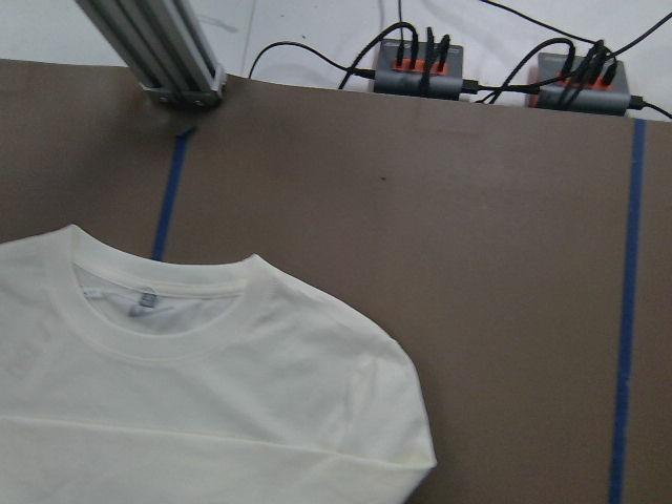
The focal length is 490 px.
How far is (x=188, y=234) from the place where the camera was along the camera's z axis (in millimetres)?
423

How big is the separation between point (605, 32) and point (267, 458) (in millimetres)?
573

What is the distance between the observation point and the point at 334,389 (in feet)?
1.30

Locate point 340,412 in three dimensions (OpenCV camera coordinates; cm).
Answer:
(0.3, 13.1, 39.4)

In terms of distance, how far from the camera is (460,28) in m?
0.56

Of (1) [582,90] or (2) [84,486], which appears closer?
(2) [84,486]

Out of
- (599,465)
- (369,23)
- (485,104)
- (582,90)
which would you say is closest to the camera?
(599,465)

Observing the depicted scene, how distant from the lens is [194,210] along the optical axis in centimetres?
42.7

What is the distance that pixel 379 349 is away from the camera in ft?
1.28

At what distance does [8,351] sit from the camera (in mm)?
411

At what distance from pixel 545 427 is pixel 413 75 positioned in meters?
0.36

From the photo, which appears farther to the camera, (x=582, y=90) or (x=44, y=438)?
(x=582, y=90)

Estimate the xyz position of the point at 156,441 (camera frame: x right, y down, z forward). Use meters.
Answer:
(-0.146, 0.155, 0.393)

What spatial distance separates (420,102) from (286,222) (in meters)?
0.16

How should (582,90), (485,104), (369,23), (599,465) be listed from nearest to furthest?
1. (599,465)
2. (485,104)
3. (582,90)
4. (369,23)

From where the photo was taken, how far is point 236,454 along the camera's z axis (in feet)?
1.28

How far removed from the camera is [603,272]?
0.40m

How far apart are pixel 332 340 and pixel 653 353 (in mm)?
260

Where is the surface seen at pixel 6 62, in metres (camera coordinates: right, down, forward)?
(-0.314, -0.179, 0.458)

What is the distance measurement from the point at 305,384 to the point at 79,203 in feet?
0.84

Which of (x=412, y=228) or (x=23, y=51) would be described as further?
(x=23, y=51)

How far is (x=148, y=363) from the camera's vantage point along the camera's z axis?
0.41m

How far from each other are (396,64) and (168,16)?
0.891 ft
